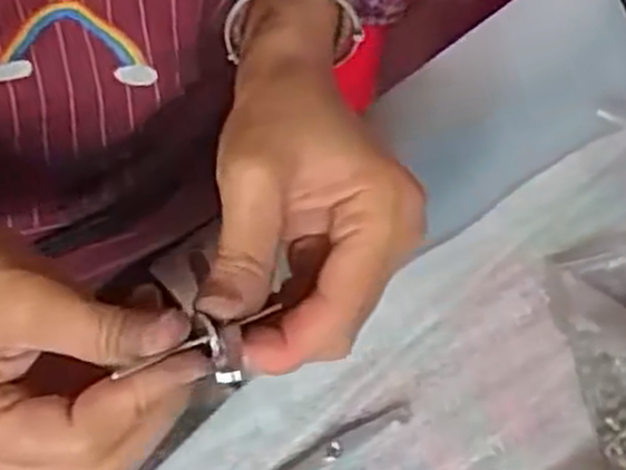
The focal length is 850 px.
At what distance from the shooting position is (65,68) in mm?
345

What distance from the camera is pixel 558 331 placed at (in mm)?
379

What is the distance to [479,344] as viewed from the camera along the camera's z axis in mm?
376

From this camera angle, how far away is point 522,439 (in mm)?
363

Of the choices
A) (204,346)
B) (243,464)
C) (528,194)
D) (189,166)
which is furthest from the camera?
(189,166)

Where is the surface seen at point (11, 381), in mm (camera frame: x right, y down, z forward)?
(-92, 44, 267)

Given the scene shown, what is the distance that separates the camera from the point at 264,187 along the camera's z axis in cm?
27.8

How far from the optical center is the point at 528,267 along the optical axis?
0.39 metres

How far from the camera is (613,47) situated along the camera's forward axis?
1.384ft

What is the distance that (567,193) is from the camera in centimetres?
40.6

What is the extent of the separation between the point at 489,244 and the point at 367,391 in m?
0.09

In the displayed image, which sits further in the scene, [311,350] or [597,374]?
[597,374]

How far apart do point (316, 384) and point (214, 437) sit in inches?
1.86

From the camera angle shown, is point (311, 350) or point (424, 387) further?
point (424, 387)

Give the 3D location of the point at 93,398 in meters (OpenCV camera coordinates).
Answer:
(-0.065, 0.048, 0.257)

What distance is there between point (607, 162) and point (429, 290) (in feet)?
0.37

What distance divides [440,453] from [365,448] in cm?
3.1

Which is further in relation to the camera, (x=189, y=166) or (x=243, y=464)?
(x=189, y=166)

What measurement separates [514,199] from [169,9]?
0.605 ft

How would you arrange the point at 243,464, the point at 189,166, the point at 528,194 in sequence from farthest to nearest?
the point at 189,166
the point at 528,194
the point at 243,464

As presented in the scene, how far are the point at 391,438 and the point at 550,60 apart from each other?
204mm

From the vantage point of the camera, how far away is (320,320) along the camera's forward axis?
27.4cm

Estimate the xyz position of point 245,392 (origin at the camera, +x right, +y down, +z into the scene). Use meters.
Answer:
(-0.028, 0.065, 0.361)
